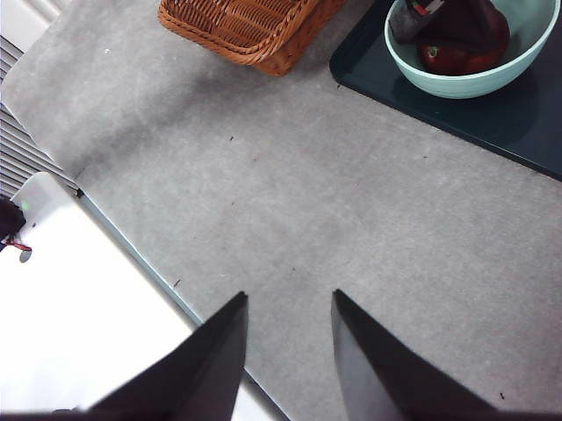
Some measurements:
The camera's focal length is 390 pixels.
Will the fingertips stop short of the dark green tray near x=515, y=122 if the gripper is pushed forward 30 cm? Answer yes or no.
no
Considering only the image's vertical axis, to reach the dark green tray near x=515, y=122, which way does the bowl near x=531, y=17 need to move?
down
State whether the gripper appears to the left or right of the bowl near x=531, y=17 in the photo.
left
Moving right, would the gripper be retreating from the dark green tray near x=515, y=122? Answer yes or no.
no
